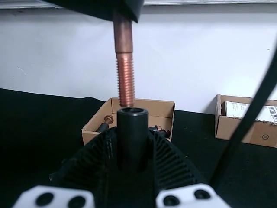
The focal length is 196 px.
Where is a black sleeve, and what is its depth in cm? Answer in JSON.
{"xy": [132, 139], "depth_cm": 11.2}
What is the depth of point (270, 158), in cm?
32.4
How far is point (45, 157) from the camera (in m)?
0.357
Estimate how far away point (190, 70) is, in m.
0.445
